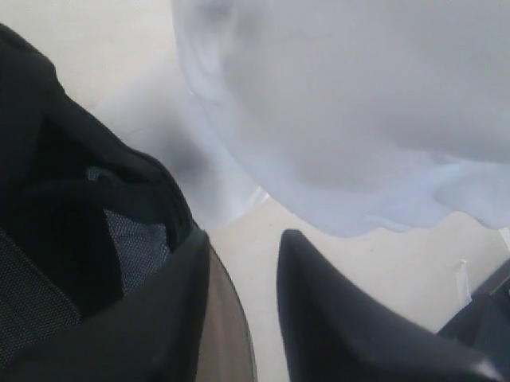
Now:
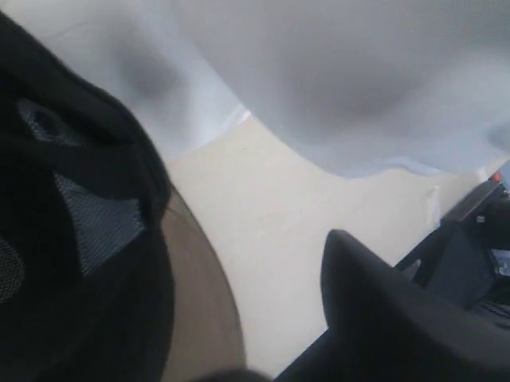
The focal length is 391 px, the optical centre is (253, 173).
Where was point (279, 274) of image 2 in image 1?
hidden
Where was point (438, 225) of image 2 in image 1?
[470, 300]
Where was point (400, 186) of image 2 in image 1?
[424, 259]
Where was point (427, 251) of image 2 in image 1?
[461, 327]
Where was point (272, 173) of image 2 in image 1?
hidden
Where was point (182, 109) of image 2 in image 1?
[215, 189]
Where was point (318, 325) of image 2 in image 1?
out of view
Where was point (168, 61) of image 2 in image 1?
[204, 151]
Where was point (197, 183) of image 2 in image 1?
[227, 253]
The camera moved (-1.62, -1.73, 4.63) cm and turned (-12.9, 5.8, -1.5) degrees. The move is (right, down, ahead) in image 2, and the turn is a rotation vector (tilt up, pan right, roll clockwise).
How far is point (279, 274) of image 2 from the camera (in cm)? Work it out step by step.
Match in image 1: hidden, so can't triangulate
Estimated depth: about 35.7 cm
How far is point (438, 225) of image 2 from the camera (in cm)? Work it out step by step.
Match in image 1: (470, 300)
Lens distortion: small
With the camera's turn undone = (470, 300) rotated by (12.9, -5.8, 1.5) degrees = (410, 209)
Shift in x = 410 - 438 = -28 px
Pixels from centre = 410 - 253 = 157 px
Depth = (focal length * move right - pixels from centre * move ahead) / shift = (391 * (-1.62) - 157 * 4.63) / (-28) = (-633.42 - 726.91) / (-28) = -1360.33 / (-28) = 48.6 cm
